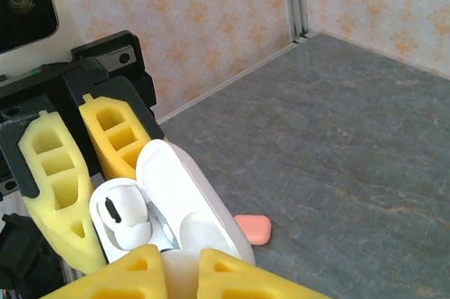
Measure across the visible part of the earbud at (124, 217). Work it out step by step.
Actual size: about 1.4 cm
Opposite edges: (107, 226), (146, 207)
Size in the image = sqrt((146 - 107)^2 + (226 - 207)^2) = 43 px
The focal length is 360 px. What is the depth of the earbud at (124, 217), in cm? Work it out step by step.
Depth = focal length * actual size / size in the image = 360 * 1.4 / 43 = 11.7 cm
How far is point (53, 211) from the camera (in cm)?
12.5
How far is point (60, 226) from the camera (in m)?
0.122
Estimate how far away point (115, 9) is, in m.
0.724
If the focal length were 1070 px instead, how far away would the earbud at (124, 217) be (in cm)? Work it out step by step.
Depth = focal length * actual size / size in the image = 1070 * 1.4 / 43 = 34.8 cm
